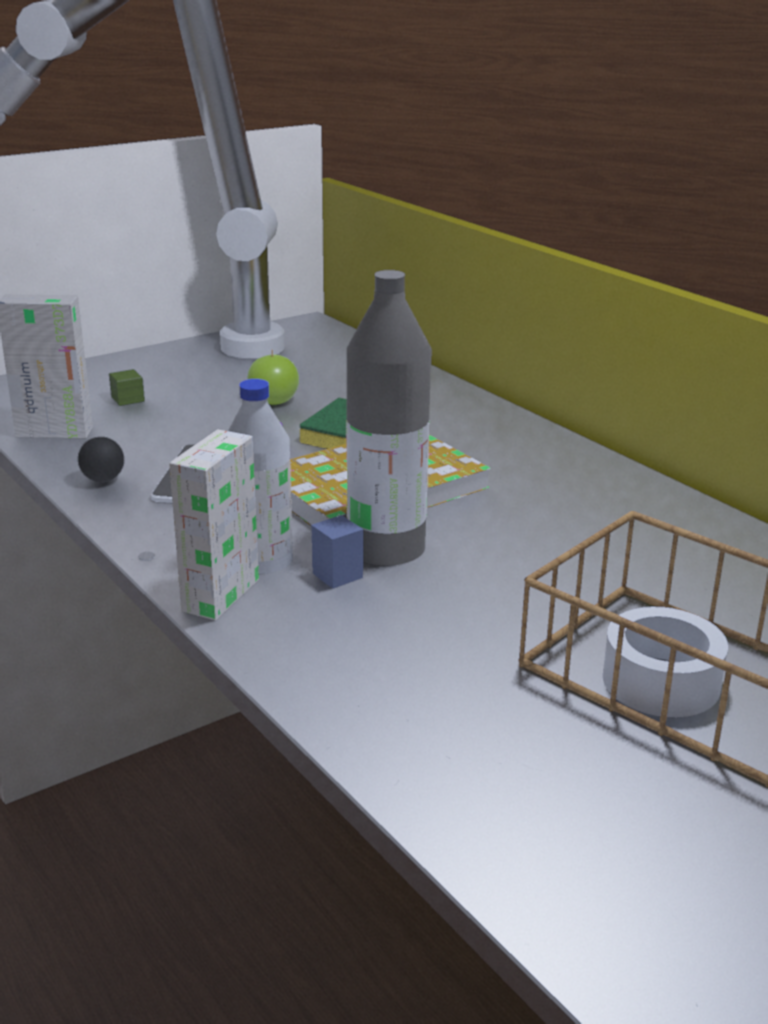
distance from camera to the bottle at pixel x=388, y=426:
1.20 metres
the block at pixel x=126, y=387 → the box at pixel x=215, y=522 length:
0.60 metres
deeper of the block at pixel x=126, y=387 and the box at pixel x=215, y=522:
the block
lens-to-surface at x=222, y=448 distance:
1.14 metres
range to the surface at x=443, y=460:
1.45 metres
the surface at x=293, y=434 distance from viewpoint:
1.59 metres
